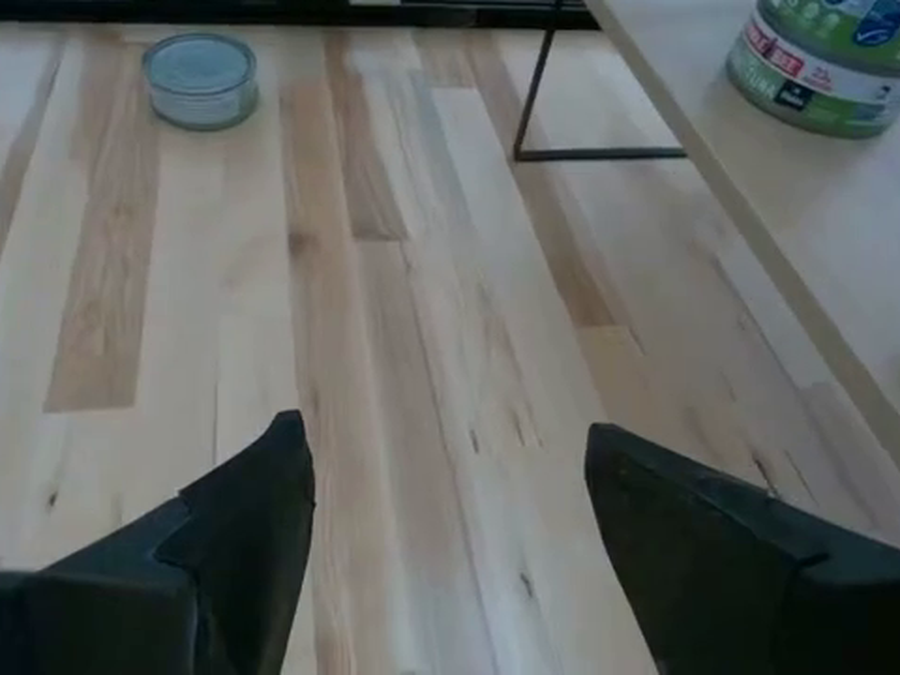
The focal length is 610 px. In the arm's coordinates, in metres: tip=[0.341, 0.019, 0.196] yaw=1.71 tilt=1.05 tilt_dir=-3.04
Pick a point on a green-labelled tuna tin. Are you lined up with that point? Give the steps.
Green-labelled tuna tin: at (839, 102)
Going straight down, the gripper lands: below the image
Error right in the image ≈ 0.185 m
Error up in the image ≈ 0.199 m
Image right, in the arm's axes = (cos(yaw), sin(yaw)) = (cos(1.71), sin(1.71)) = (-0.139, 0.990)
Image up, in the arm's axes = (-sin(yaw), cos(yaw)) = (-0.990, -0.139)
Move = error right * image right + error up * image up = 0.185 * (-0.139, 0.990) + 0.199 * (-0.990, -0.139) = (-0.223, 0.155) m
Goal = tip + move = (0.341, 0.019) + (-0.223, 0.155) = (0.118, 0.174) m
Length of the move = sqrt((-0.223)^2 + 0.155^2) = 0.272 m
Lined up (within 0.02 m)? 0.272 >= 0.02, so no
